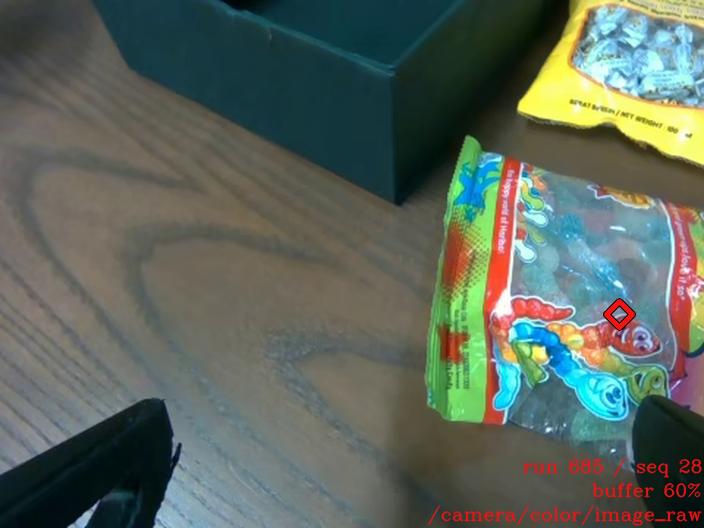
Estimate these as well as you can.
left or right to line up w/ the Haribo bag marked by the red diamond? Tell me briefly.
Right, judging by the image.
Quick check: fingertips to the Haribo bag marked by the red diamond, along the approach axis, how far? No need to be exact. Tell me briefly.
8 centimetres.
